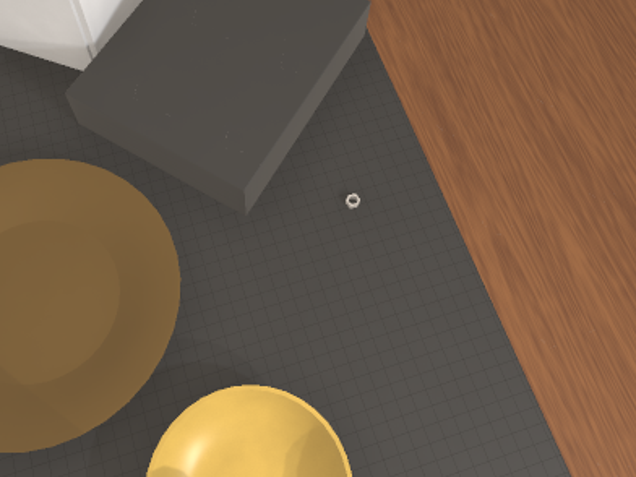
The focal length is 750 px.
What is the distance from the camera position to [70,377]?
52.7 centimetres

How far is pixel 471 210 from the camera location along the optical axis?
1.40 m

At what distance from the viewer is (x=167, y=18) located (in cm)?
58.5

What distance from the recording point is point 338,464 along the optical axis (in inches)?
19.74

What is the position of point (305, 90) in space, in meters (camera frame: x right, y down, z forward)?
(-0.010, -0.114, 0.569)

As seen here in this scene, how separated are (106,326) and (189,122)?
0.524 ft

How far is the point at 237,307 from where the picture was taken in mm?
557

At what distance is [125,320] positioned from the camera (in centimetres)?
54.1

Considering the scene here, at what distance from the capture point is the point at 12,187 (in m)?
0.56

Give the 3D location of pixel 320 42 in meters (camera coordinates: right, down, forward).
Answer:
(0.001, -0.155, 0.585)

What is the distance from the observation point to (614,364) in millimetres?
1321

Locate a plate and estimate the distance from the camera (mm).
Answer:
(26, 305), 543 mm
